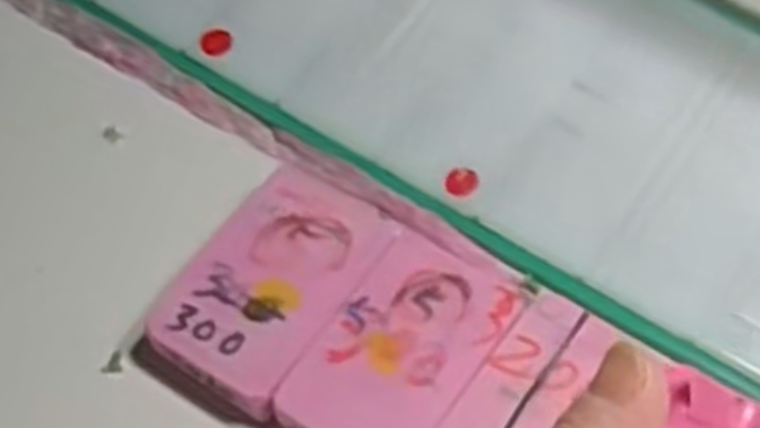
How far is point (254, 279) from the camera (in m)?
0.334
